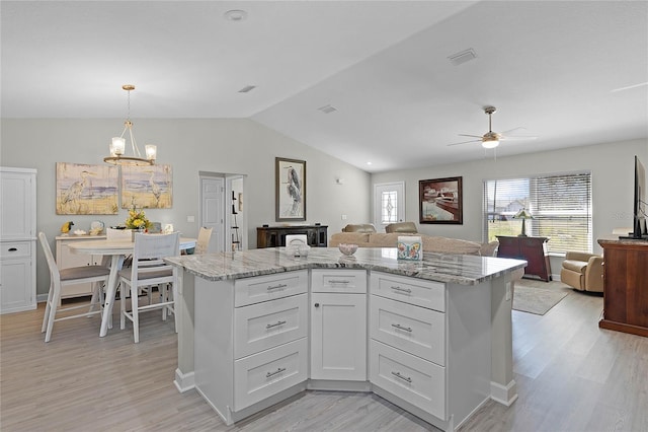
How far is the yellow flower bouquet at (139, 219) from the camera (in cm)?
397.4
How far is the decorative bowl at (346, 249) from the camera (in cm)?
252.0
